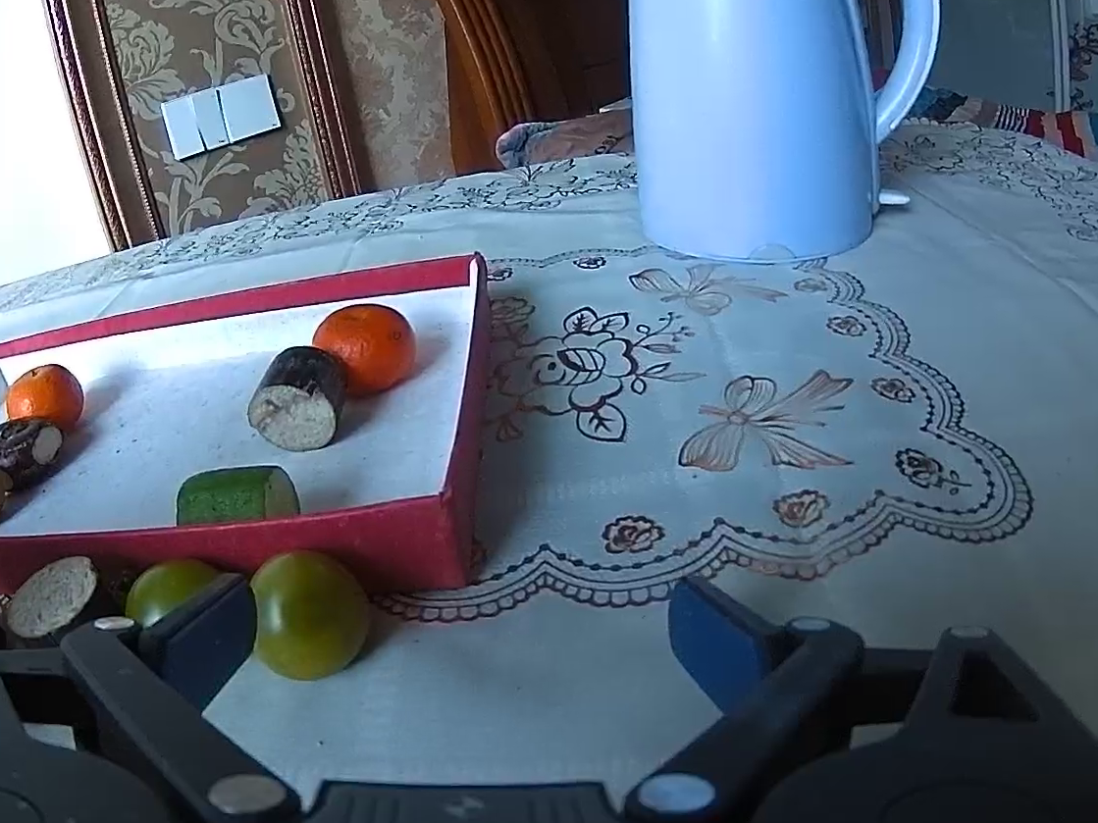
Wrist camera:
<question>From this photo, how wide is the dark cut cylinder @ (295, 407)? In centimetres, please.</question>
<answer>Around 3.2 centimeters.</answer>
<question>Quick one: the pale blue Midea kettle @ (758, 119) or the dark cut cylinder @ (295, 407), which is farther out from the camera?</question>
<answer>The pale blue Midea kettle.</answer>
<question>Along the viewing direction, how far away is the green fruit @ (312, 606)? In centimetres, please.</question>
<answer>Around 17.3 centimeters.</answer>
